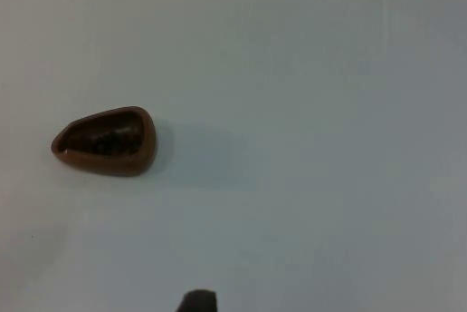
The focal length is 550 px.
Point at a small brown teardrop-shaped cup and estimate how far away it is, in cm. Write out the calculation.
Pixel: (113, 141)
Endpoints: (53, 141), (156, 141)
Span in pixels = 156 - 53 = 103 px
Real span ~ 9.3 cm
Depth = focal length * real span / span in pixels = 550 * 9.3 / 103 = 49.7 cm
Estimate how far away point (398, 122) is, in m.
0.541
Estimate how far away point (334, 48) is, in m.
0.619
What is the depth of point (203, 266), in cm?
44.3
